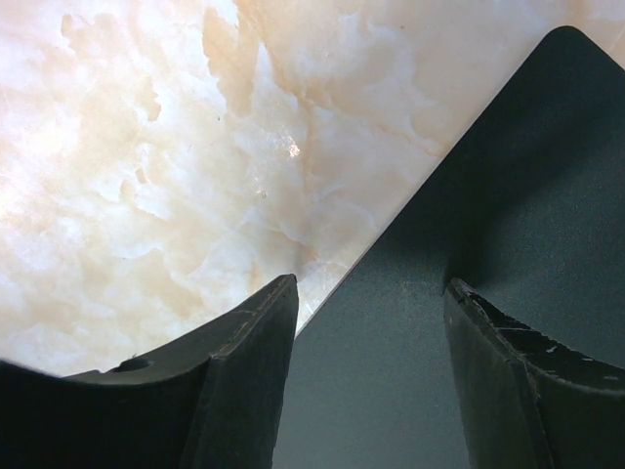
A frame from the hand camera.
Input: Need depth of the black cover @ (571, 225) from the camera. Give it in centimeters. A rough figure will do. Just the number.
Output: 14
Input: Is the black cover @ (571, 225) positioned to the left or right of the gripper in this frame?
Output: right
